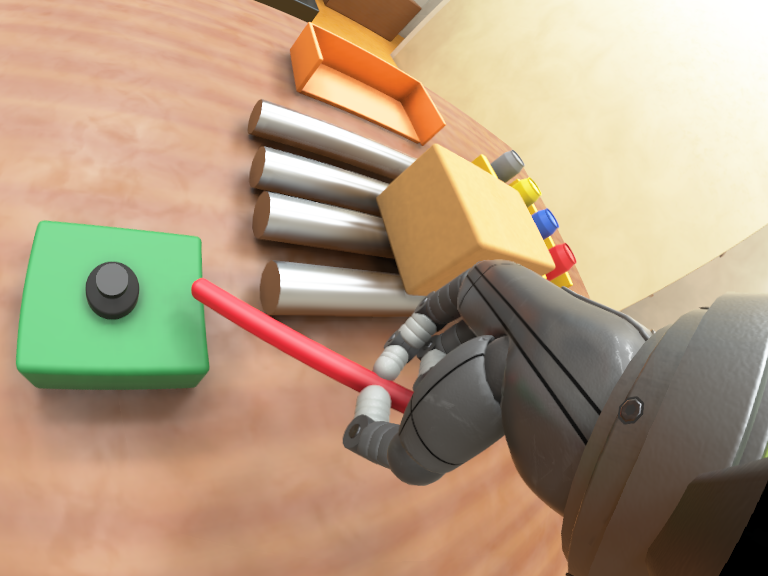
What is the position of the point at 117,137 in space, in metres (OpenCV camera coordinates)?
(-0.209, -0.118, 0.199)

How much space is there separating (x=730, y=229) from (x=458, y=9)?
339.5 cm

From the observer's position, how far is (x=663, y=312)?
98.06 inches

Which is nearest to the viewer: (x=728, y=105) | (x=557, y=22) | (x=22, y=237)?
(x=22, y=237)

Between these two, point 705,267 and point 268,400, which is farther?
point 705,267

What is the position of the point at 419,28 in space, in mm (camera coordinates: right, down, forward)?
(426, -3113, 3362)

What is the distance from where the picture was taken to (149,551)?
0.370 feet

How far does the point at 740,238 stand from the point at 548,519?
220.8cm

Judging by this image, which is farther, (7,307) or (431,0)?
(431,0)

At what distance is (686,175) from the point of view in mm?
1528

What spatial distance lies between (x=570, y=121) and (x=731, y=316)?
2795mm

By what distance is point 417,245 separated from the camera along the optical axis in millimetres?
268

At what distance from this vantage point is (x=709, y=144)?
1378mm

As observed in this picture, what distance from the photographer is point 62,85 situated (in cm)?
17.2

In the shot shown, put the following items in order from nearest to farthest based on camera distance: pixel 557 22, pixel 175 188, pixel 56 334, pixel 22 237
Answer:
1. pixel 56 334
2. pixel 22 237
3. pixel 175 188
4. pixel 557 22

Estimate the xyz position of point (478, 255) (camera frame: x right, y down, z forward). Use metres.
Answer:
(0.066, -0.023, 0.238)

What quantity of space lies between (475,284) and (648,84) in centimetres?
278.2

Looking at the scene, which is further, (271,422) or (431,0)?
(431,0)

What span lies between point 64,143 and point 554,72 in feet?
10.055

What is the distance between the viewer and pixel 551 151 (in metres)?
2.269

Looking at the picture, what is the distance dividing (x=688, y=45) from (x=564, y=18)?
43.83 inches

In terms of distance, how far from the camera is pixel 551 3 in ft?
6.985

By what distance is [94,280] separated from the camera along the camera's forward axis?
12.0 centimetres
